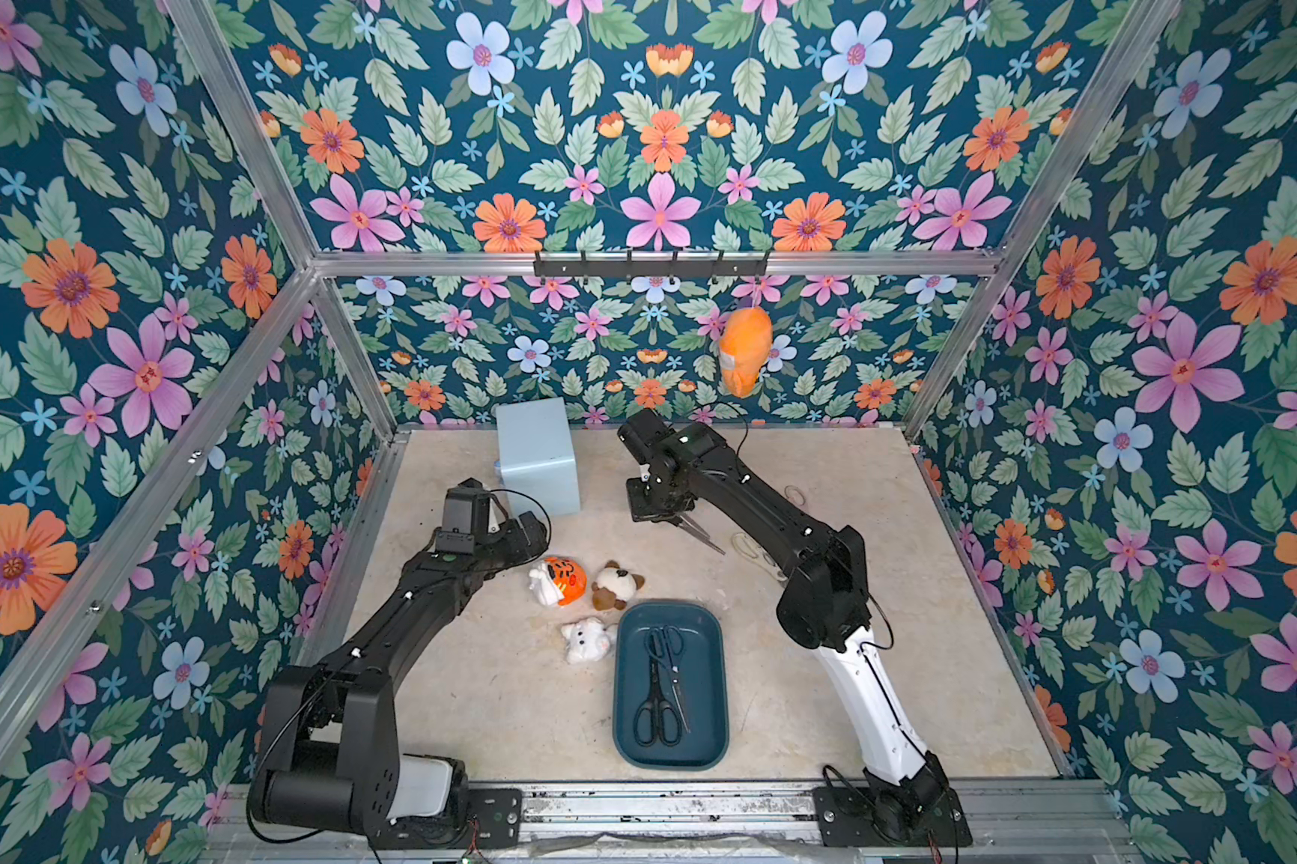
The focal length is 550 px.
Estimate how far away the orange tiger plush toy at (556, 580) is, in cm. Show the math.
Opposite edges: (527, 580), (585, 580)
Real size: about 9.8 cm
Apparent size = 585 - 527 = 58 px
Depth = focal length * real size / apparent size = 550 * 9.8 / 58 = 92.9 cm
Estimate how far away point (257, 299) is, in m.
0.849
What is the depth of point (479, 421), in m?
1.260
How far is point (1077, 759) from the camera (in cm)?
82.7
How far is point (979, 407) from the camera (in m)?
1.040
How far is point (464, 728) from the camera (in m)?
0.833
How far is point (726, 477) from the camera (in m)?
0.667
